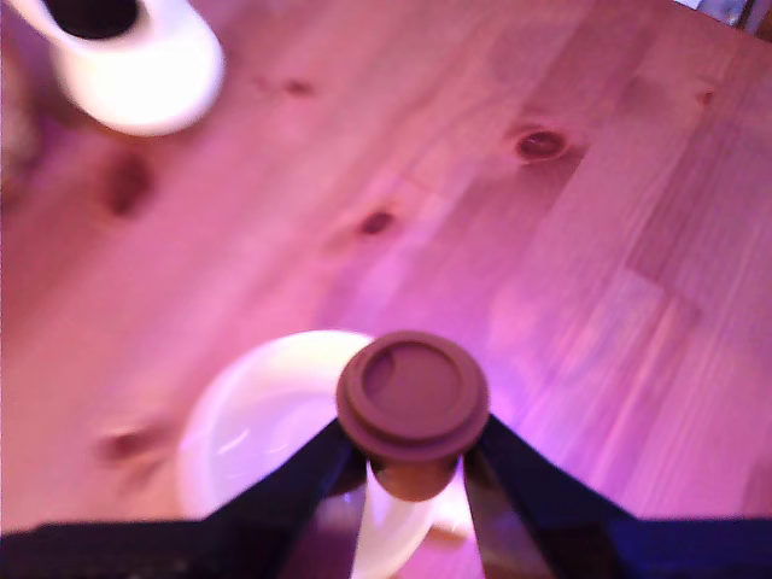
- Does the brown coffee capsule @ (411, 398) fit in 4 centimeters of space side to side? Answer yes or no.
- yes
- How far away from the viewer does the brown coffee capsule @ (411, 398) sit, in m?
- Approximately 0.095 meters.
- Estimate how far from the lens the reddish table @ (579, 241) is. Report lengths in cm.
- About 29.1 centimeters.
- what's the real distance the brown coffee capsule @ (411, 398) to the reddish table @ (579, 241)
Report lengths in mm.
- roughly 224 millimeters
